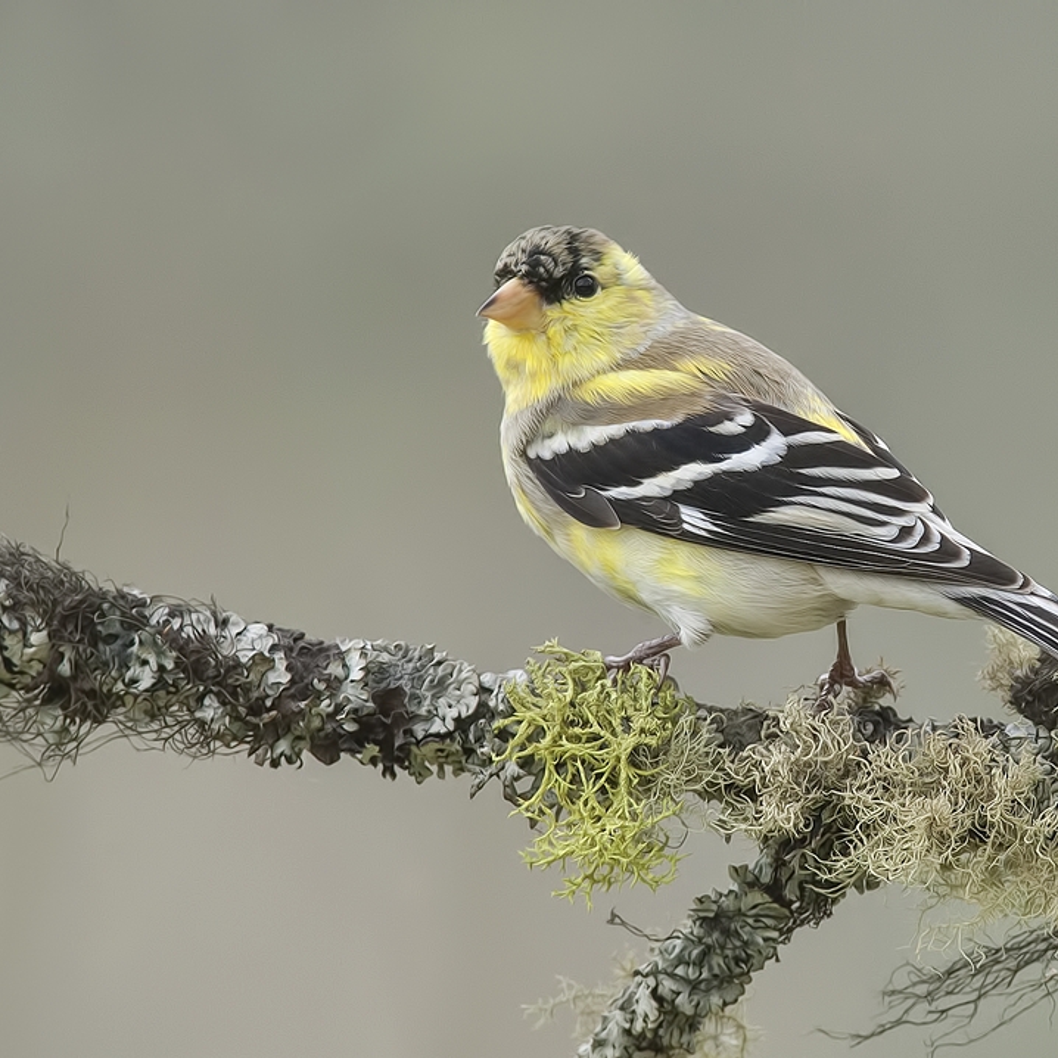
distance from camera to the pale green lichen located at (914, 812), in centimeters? 26.9
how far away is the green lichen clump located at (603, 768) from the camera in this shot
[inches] 11.0
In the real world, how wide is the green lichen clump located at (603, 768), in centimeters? 3.2
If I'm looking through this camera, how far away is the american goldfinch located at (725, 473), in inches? 12.3
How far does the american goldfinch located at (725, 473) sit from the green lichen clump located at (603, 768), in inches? 2.2
